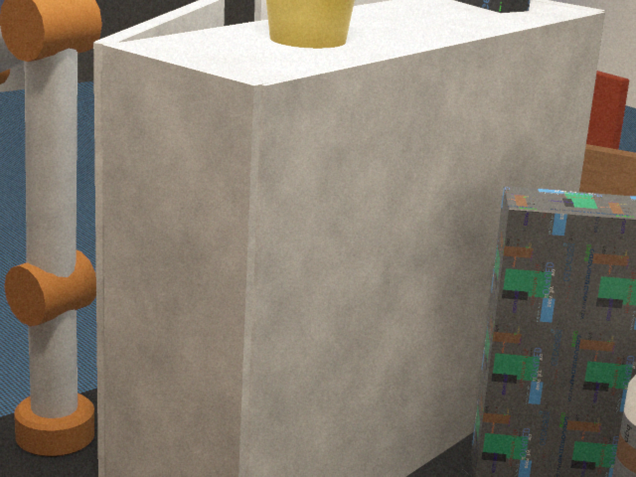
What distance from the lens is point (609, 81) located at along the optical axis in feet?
11.29

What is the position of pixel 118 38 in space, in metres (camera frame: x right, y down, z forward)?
(-0.156, -0.157, 0.914)

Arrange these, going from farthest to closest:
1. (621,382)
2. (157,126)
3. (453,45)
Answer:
(621,382), (453,45), (157,126)

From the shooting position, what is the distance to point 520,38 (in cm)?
104.8

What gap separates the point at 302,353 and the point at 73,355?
0.28m

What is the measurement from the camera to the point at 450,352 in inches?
43.71

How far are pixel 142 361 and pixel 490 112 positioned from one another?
1.234 feet

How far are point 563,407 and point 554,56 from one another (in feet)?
1.08

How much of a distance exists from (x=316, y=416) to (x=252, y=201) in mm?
223

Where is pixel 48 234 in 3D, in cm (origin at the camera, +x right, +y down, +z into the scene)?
(-23.9, -0.4, 103.5)

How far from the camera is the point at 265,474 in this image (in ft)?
3.05

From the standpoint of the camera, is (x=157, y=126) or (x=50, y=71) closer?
(x=157, y=126)

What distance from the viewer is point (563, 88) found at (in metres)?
1.14

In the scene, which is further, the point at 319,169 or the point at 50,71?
the point at 50,71

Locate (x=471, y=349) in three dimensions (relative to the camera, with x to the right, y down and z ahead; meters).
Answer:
(0.150, 0.108, 1.142)

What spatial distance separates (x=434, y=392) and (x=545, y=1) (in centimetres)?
41.8

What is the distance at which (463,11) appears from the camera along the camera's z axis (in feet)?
3.67

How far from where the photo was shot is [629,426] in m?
0.96

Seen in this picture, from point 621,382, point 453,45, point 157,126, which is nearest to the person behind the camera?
point 157,126

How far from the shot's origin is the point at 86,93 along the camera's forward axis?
5766 mm

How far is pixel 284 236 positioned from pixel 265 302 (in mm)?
52

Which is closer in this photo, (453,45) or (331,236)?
(331,236)

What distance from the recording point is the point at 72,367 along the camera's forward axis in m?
1.10
